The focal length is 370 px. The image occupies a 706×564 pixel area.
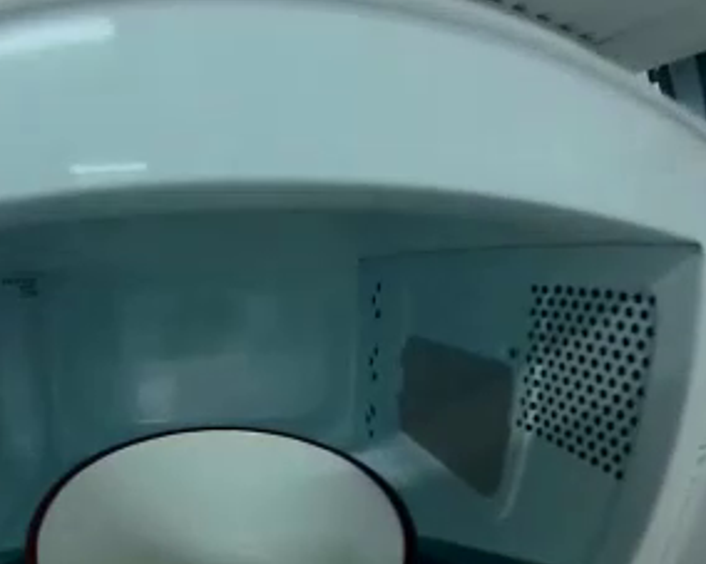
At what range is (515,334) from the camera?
0.192 meters

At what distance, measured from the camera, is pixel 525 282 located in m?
0.187

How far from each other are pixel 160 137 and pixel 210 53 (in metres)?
0.016

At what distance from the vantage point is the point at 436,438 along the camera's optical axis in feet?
0.825

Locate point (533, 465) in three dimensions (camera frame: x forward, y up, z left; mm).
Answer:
(172, -81, -91)

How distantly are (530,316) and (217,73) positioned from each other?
0.558ft

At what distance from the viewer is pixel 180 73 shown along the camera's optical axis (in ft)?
0.176

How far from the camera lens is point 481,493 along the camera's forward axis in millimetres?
202

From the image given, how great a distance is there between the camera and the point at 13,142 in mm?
43

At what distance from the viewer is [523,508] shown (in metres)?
0.172

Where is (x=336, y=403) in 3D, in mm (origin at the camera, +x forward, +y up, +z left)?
(365, -118, 12)

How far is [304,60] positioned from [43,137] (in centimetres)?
4.4

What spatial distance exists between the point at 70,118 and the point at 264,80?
3.1 centimetres

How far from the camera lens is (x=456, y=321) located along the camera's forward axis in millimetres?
239

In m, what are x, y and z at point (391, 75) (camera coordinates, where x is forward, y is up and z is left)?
(0.068, 0.036, -0.008)

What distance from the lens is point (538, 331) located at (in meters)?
0.178

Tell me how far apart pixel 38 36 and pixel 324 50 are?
4.7 centimetres
